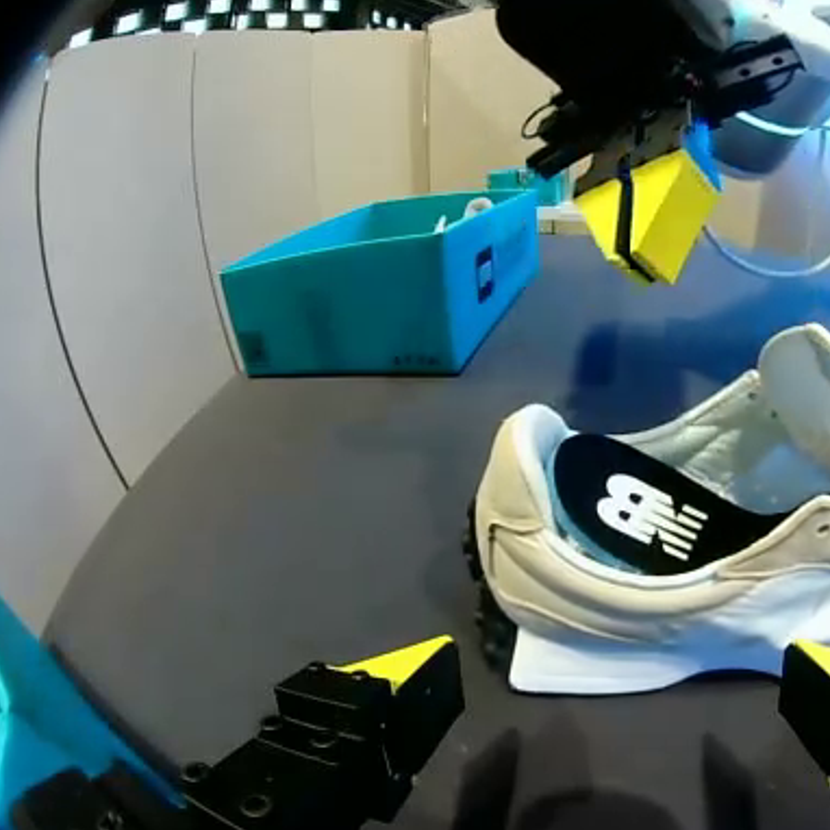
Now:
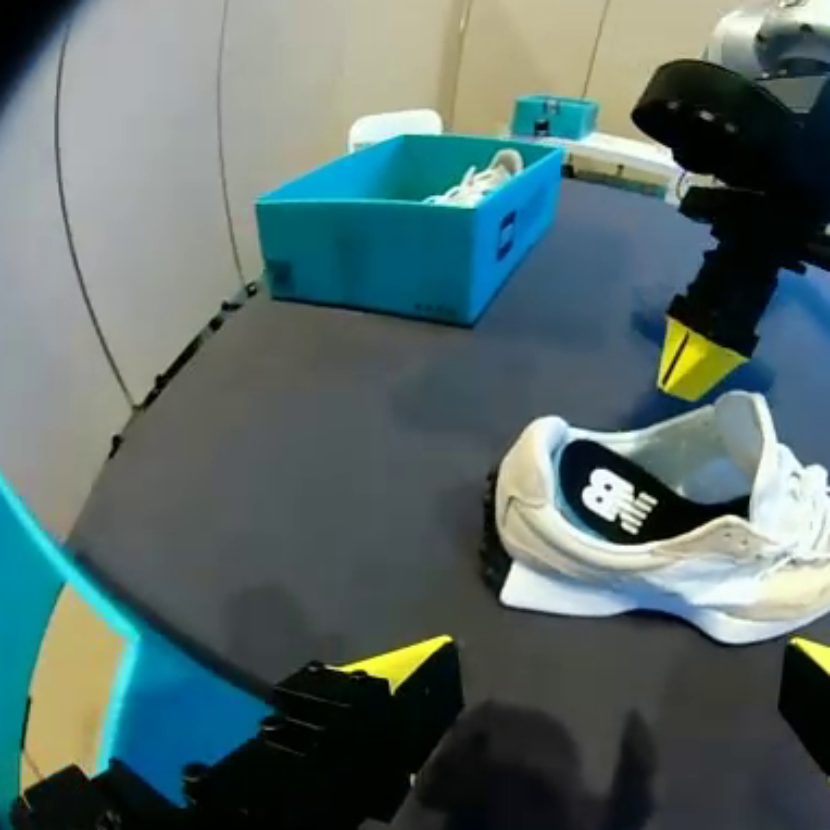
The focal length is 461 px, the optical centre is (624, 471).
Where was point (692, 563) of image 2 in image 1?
[775, 586]
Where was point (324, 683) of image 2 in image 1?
on the gripper
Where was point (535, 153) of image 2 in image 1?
[506, 195]
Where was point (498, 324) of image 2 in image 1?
[487, 368]
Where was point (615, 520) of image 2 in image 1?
[653, 542]
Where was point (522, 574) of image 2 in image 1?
[532, 644]
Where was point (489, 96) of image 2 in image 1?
[463, 179]
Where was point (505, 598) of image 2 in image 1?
[516, 681]
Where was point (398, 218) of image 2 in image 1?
[362, 259]
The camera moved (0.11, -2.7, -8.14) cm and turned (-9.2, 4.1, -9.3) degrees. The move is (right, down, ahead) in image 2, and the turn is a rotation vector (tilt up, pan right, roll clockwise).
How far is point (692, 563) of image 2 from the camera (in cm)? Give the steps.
In image 1: (775, 586)
Lens distortion: too large to triangulate
Depth by eye ≈ 24.1 cm
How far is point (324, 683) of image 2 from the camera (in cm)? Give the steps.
In image 1: it moves with the camera, so can't triangulate
Depth by eye ≈ 6.1 cm
